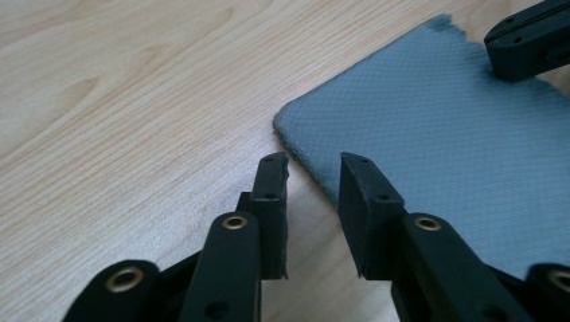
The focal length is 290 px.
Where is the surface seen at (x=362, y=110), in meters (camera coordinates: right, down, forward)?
(0.033, -0.022, 0.124)

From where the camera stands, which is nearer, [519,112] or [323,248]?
[323,248]

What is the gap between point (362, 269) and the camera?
76mm

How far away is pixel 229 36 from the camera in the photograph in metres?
0.161

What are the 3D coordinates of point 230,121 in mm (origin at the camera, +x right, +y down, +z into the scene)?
(-25, -18, 135)

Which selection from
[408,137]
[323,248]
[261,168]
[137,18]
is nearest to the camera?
[261,168]

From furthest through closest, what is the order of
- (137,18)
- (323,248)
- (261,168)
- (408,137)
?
(137,18)
(408,137)
(323,248)
(261,168)

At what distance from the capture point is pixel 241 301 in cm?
4.9

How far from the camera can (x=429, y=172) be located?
0.123m

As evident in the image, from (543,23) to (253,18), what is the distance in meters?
0.139

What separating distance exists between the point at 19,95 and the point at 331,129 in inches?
5.80

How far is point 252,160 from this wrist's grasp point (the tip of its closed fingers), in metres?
0.028

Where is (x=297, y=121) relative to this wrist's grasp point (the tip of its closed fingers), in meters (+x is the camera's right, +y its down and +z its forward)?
(-0.005, -0.023, 0.003)

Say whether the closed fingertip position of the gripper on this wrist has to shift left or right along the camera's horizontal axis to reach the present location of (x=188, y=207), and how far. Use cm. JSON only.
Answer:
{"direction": "left", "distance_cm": 4.8}

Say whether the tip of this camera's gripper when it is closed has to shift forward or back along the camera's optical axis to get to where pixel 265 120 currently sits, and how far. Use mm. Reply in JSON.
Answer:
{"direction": "forward", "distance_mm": 22}

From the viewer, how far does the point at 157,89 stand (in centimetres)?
14.2

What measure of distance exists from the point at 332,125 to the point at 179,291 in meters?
0.081

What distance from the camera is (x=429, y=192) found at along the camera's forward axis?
0.370ft

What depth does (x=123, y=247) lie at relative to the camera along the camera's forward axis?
0.107 metres

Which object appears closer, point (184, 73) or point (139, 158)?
point (139, 158)

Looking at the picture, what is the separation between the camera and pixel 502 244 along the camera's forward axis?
0.098 m

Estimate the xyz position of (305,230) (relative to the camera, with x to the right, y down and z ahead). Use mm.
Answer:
(8, 26, 112)

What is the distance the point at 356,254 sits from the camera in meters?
0.079

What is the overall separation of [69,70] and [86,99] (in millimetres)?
23

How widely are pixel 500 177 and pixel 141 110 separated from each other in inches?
6.34

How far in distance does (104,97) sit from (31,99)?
3.3 cm
